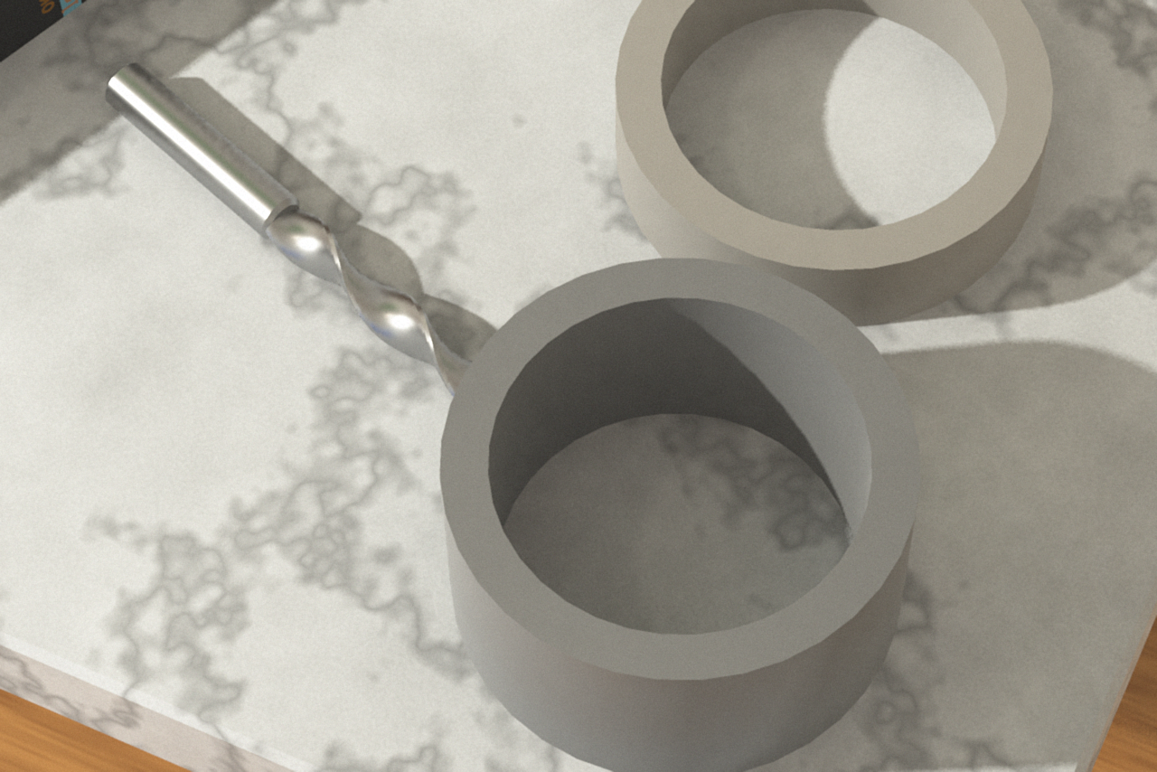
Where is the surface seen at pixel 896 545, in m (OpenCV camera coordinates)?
(0.062, 0.031, 0.661)

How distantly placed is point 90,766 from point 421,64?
0.645 m

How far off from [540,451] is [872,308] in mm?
80

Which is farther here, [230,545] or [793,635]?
[230,545]

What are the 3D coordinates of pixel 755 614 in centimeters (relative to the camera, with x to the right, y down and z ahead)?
(3.7, 4.8, 70.7)

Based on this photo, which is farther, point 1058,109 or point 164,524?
point 1058,109

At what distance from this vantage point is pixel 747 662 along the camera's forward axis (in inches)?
25.55

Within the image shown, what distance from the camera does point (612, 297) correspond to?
690 mm

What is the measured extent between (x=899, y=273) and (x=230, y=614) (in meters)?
0.159

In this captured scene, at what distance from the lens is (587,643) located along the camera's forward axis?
65.1cm

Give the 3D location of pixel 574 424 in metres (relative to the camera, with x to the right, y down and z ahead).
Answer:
(-0.001, 0.008, 0.722)

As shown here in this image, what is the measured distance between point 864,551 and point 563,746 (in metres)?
0.077

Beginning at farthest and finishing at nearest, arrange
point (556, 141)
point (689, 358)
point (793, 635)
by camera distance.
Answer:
1. point (556, 141)
2. point (689, 358)
3. point (793, 635)

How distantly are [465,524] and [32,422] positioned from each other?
119 millimetres

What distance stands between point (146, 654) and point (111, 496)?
1.51 inches

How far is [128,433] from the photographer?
731 mm

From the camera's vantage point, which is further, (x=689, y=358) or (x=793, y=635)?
(x=689, y=358)

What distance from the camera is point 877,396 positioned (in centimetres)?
67.8

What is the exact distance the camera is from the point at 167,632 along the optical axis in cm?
70.7

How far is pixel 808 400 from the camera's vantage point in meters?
0.703

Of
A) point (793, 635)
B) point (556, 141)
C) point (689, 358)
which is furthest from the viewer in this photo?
point (556, 141)

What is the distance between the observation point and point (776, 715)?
2.200 feet

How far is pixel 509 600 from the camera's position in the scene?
0.656 m
